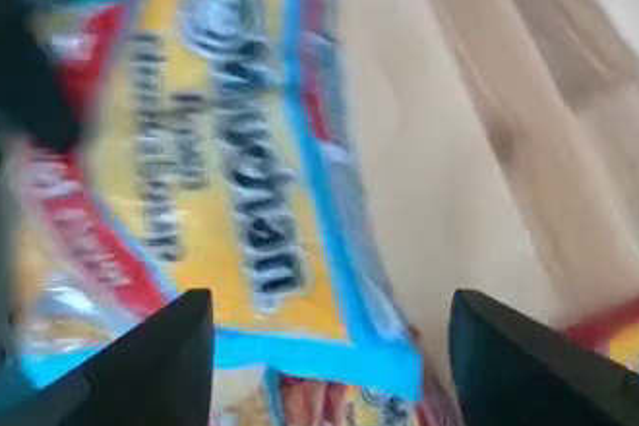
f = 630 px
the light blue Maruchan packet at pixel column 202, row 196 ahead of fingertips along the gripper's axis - 50mm
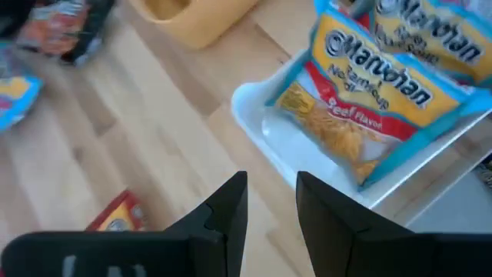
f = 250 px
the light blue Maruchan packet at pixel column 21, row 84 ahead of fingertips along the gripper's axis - 261mm
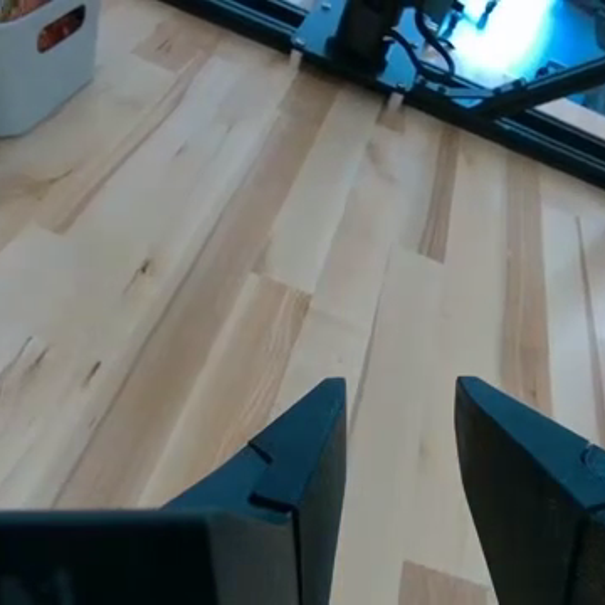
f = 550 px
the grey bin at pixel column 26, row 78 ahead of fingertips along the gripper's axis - 271mm
